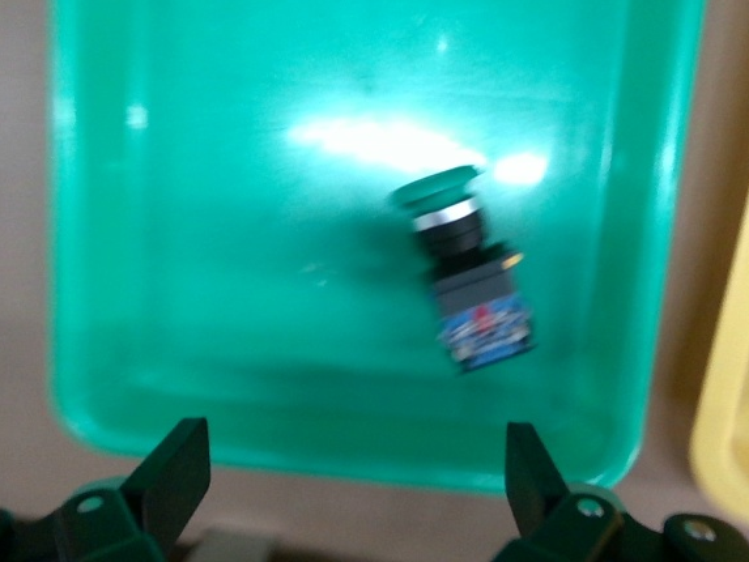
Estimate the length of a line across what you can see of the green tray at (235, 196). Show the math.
Real size: about 24.9 cm
Edge pixels: (51, 214), (672, 214)
Size in the image = 672 - 51 = 621 px
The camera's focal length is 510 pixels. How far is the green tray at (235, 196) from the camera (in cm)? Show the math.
Depth = focal length * real size / size in the image = 510 * 24.9 / 621 = 20.4 cm
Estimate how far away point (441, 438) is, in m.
0.226
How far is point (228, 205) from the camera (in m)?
0.227
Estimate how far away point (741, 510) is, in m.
0.205
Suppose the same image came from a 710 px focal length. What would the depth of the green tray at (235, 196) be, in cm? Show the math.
Depth = focal length * real size / size in the image = 710 * 24.9 / 621 = 28.5 cm
